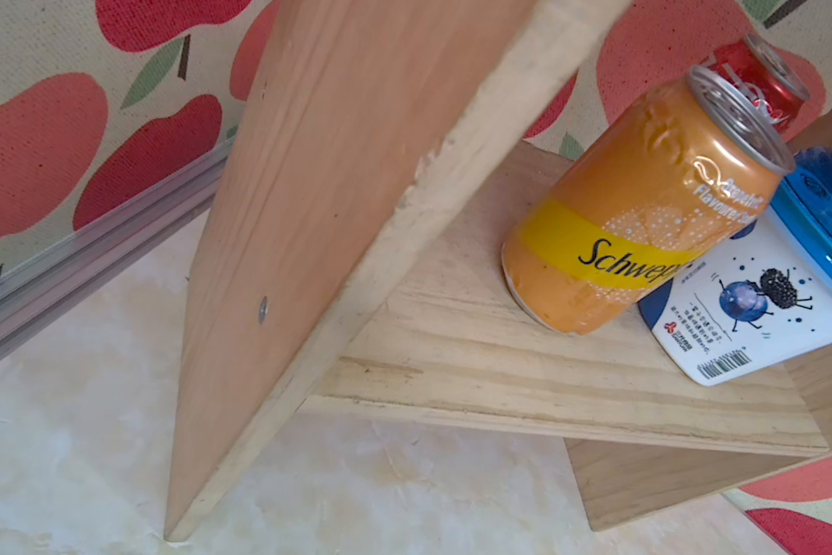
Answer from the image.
If this photo were flipped upside down, would the blue-lidded cup appear above the red can near (763,76)? Answer in JSON.
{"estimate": "yes"}
Starting at the blue-lidded cup and applying the offset to the orange can near (639,216) twice, on which side of the orange can near (639,216) do you land, right or left? Answer in JSON.
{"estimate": "left"}
If a spotlight sweeping sideways lit the blue-lidded cup first and then the orange can near (639,216), which way was it moving, right or left? Answer in JSON.
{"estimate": "left"}
If the robot must leave behind whichever item appears nearer the top of the photo, which of the blue-lidded cup or the red can near (763,76) does it take? Answer in JSON.
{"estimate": "the blue-lidded cup"}
In a depth map where nearer surfaces are rendered brighter, which of the red can near (763,76) or the orange can near (639,216) would appear darker? Answer in JSON.
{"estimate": "the red can"}
